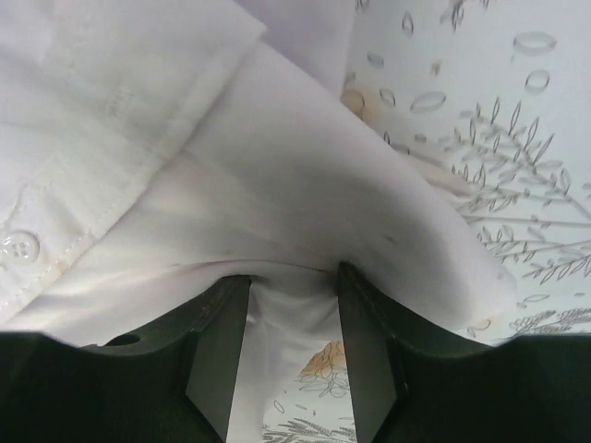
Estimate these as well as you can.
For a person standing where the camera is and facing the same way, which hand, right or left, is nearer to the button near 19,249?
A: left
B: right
A
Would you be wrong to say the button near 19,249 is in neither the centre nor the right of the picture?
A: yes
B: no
B
